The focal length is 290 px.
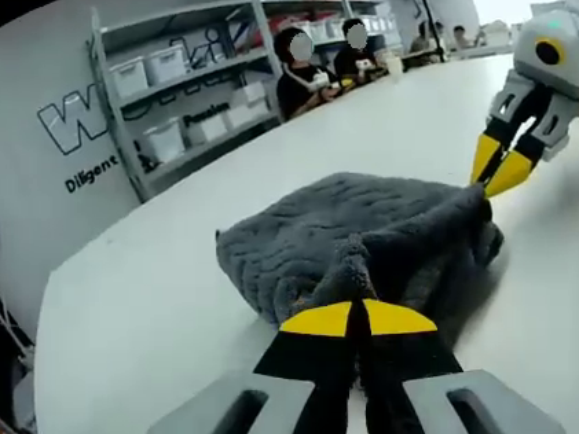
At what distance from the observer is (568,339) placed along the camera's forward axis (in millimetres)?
111

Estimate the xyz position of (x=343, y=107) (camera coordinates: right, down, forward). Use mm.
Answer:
(216, -458, 1149)

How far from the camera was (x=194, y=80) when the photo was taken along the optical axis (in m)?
2.634

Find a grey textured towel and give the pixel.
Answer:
(350, 236)

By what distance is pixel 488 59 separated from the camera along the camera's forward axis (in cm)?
122.8

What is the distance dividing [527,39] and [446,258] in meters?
0.205

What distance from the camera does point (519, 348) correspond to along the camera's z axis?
0.133 m

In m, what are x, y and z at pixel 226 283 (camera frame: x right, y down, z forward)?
(-0.079, 0.081, 0.345)

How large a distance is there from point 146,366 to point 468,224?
1.105 feet

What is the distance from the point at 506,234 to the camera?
0.219m

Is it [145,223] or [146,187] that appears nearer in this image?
[145,223]

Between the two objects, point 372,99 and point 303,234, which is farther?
point 372,99

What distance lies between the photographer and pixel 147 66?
1829mm

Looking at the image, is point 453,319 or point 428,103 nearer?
point 453,319

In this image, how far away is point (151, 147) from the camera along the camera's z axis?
2.059 m

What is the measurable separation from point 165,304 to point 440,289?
1.074 feet

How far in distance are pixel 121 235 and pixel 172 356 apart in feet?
1.867

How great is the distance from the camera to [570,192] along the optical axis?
20.8 cm
